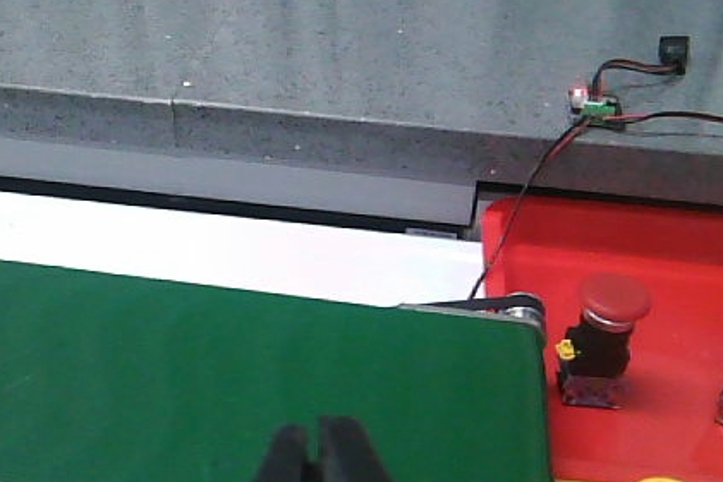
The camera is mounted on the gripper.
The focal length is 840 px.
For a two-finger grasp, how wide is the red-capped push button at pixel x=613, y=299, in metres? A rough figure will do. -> 0.03 m
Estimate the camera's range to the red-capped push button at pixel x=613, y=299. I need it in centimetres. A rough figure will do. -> 46 cm
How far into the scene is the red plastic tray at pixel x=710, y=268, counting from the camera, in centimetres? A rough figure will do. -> 60 cm
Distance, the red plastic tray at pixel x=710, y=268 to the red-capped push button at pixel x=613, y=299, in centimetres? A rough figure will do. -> 19 cm
